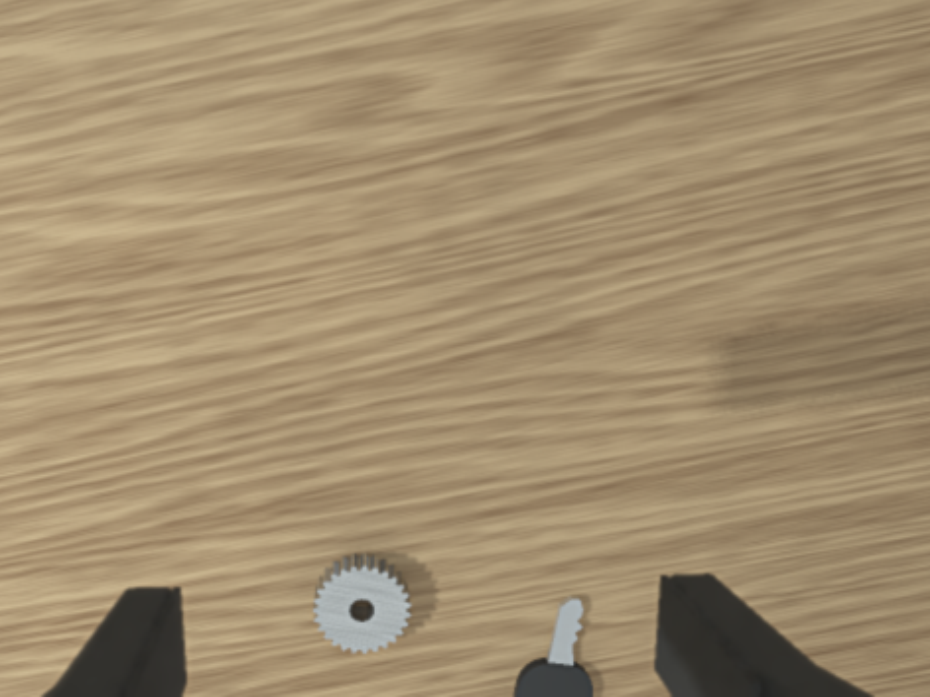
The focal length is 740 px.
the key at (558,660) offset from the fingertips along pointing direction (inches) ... 4
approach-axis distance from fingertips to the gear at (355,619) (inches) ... 4
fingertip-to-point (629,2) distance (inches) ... 6
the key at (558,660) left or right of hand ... right
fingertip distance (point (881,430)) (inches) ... 7
